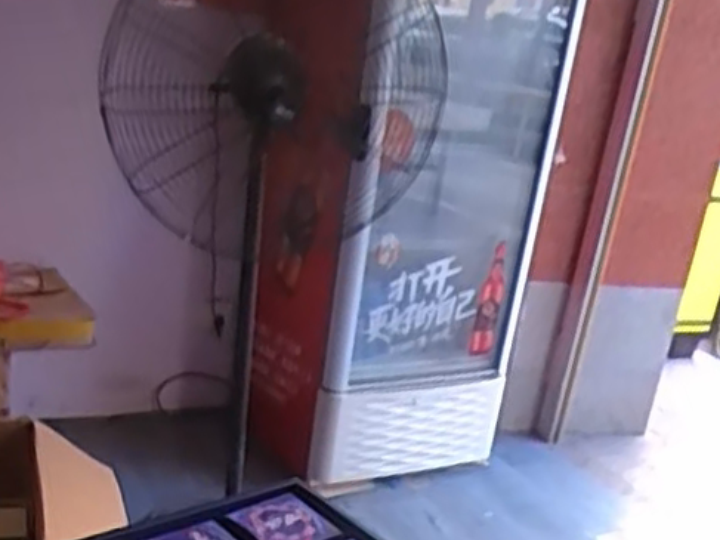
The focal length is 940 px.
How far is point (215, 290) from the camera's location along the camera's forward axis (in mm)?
2894

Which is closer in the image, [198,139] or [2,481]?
[2,481]

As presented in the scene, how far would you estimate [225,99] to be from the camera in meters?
1.884

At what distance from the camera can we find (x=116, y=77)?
69.85 inches

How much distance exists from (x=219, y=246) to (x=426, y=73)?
60.1 centimetres

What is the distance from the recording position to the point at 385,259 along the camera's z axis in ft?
8.911

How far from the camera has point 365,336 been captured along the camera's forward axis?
2.706 meters

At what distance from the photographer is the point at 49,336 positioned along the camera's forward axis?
2.269 metres

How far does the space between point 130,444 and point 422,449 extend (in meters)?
0.915

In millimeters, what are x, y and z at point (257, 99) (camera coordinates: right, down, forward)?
(-204, -329, 1881)

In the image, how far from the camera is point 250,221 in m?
2.062

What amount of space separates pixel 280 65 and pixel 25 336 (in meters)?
0.951

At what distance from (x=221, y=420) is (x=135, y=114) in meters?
1.325

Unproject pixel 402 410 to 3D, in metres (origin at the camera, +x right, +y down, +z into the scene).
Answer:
(0.128, 0.428, 2.827)

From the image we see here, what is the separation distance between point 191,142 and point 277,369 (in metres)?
1.073

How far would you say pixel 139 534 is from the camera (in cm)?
87.0

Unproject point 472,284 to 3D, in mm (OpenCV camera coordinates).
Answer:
(338, 51, 2917)

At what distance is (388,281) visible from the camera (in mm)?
2725

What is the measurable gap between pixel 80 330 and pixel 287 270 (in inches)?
25.06

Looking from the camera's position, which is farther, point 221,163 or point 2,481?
point 221,163
